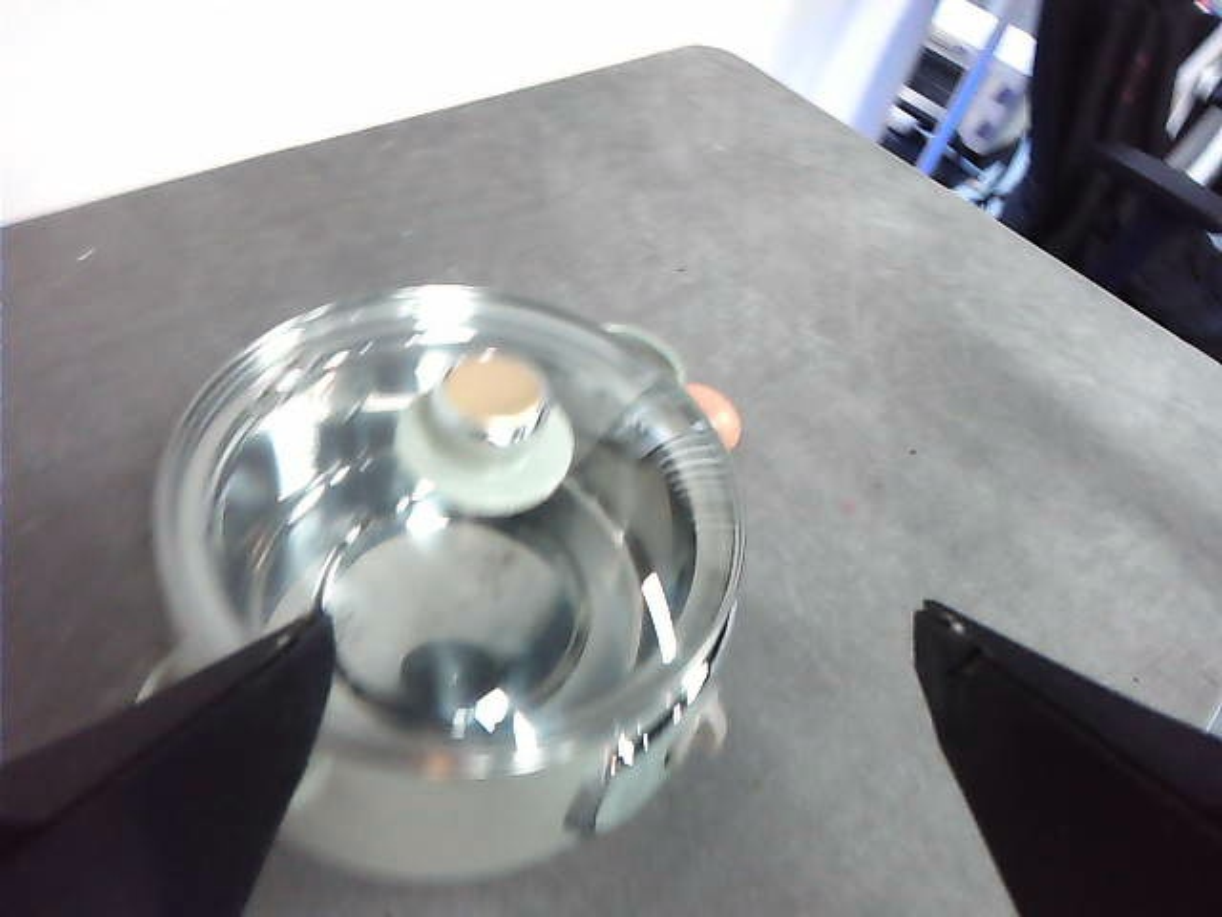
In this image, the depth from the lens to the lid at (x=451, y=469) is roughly 33 centimetres.
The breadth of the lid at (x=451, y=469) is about 24 centimetres.
